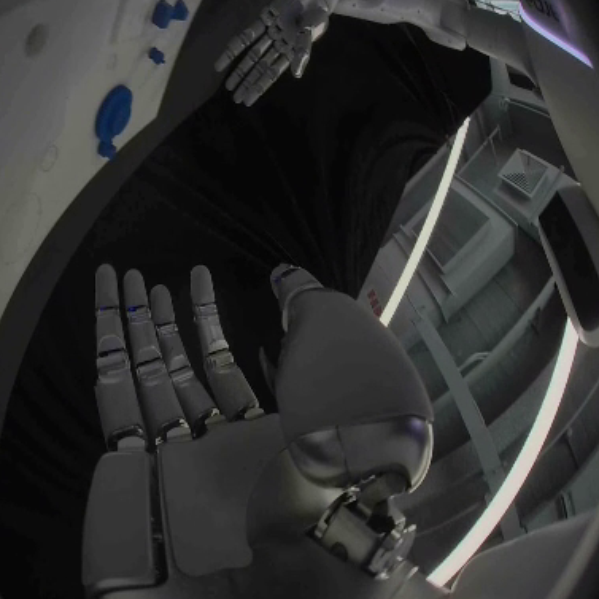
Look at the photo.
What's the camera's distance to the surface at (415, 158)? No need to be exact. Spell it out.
one hundred twenty centimetres
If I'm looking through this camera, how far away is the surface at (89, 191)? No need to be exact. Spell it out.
twenty-one centimetres
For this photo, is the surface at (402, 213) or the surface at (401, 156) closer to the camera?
the surface at (401, 156)
